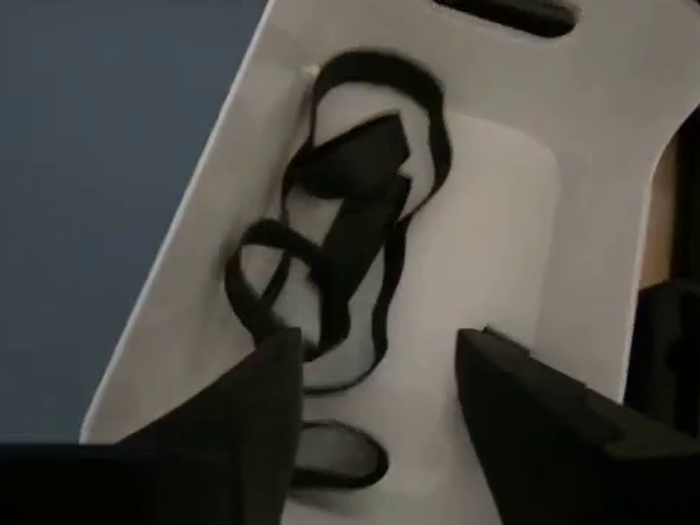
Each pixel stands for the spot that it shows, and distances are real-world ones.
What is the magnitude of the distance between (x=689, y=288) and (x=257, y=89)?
17.9cm

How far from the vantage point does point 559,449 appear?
66mm

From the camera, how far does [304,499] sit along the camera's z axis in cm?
17.7

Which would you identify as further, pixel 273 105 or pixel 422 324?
pixel 422 324

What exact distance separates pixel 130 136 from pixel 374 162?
112 millimetres

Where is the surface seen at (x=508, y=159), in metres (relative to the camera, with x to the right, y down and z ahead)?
(0.073, -0.047, 0.220)

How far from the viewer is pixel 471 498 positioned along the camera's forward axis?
181 mm

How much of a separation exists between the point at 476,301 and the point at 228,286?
10.3 cm

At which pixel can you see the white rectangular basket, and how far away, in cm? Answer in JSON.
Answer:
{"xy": [600, 101], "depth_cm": 18.8}

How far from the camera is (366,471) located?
7.06 inches

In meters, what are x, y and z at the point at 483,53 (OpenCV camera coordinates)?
(0.053, -0.084, 0.191)

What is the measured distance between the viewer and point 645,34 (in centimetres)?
16.0

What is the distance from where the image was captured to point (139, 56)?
219mm

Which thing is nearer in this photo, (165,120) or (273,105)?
(273,105)

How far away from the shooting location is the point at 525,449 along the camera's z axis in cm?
7.5

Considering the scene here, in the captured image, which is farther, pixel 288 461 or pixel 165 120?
pixel 165 120

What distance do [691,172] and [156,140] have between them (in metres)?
0.244

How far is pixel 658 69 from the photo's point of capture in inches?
6.46
